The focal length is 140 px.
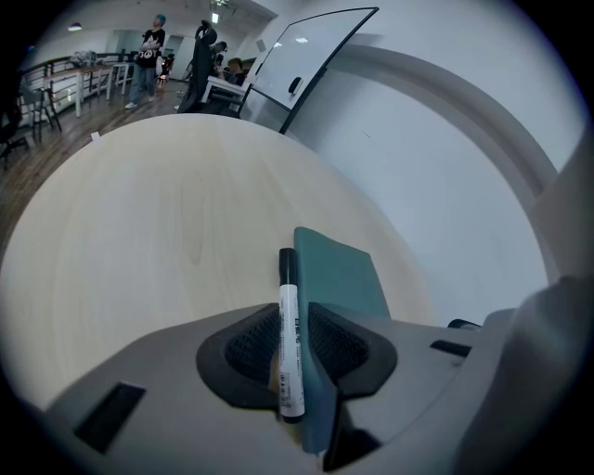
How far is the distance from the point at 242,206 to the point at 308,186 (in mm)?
187

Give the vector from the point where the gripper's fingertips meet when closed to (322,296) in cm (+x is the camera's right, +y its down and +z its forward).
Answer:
(1.7, 0.5, 2.1)

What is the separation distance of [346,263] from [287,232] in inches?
3.33

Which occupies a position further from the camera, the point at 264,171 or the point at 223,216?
the point at 264,171

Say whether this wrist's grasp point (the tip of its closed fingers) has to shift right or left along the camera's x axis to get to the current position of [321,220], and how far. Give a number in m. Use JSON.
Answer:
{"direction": "right", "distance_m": 0.035}

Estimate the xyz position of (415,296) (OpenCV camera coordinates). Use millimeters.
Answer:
(319, 161, 296)

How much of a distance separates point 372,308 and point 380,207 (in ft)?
2.222

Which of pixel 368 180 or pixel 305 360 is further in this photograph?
pixel 368 180

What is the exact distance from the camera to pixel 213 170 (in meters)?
0.172

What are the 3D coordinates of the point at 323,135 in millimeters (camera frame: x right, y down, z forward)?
(194, -744, 894)

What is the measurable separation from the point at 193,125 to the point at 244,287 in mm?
353

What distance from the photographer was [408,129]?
0.498 metres

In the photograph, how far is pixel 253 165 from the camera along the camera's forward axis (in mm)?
235

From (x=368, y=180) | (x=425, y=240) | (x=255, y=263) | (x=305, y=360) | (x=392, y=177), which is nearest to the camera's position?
(x=305, y=360)

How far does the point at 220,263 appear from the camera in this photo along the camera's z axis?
11.1 cm

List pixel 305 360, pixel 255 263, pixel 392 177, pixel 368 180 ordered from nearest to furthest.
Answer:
1. pixel 305 360
2. pixel 255 263
3. pixel 392 177
4. pixel 368 180

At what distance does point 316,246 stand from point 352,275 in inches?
2.22

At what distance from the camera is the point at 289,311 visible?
4.28 inches

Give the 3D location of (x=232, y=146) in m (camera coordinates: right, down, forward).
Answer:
(-0.130, -0.183, 0.239)

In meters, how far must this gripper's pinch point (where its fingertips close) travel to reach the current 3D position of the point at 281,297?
0.025

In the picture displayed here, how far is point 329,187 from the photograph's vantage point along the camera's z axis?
37.5 centimetres

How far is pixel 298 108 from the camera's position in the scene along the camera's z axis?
644mm

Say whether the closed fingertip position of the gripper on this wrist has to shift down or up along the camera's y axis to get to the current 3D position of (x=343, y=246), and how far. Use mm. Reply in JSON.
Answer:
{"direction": "up", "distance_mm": 40}

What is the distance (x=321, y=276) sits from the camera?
0.462 ft

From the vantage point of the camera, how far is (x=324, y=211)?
0.269m

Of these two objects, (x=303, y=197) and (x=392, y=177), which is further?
(x=392, y=177)

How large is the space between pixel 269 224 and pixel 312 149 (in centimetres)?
105.6
